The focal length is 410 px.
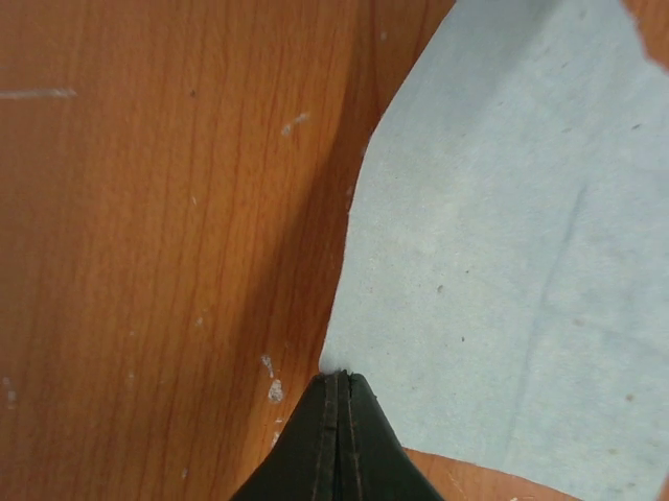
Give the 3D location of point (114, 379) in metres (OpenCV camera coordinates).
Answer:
(-0.066, 0.039, 0.124)

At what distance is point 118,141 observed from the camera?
0.126 meters

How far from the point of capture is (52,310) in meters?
0.124

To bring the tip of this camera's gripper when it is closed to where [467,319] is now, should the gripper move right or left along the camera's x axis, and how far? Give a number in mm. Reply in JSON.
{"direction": "right", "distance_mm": 45}

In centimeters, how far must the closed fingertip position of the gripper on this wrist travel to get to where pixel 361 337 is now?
3.6

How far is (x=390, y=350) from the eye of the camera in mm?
132

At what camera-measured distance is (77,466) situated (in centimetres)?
12.3

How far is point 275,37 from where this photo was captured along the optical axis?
0.428 feet

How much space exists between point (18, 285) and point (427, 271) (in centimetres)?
12.9

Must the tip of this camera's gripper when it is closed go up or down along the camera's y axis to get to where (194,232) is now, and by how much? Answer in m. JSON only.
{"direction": "up", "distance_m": 0.041}

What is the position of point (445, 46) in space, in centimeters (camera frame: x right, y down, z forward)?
(3.8, -6.8, 13.4)

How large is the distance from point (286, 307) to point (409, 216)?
0.050m

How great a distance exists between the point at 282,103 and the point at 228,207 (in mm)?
37

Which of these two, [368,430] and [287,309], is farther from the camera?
[287,309]

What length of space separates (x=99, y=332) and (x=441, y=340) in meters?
0.108

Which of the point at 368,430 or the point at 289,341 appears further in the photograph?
the point at 289,341

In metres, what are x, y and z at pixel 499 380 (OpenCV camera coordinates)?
(0.057, 0.044, 0.139)

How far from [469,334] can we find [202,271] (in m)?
0.090

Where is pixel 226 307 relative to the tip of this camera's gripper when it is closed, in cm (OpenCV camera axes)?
(-3.4, -1.8, 3.2)

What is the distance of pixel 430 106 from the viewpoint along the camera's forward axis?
13.6 centimetres

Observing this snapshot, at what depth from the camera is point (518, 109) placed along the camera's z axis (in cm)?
14.2

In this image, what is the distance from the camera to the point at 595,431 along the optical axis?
141 millimetres

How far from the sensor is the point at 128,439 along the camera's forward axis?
12.4 cm

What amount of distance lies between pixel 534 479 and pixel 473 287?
0.065 m

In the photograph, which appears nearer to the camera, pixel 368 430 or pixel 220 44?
pixel 368 430
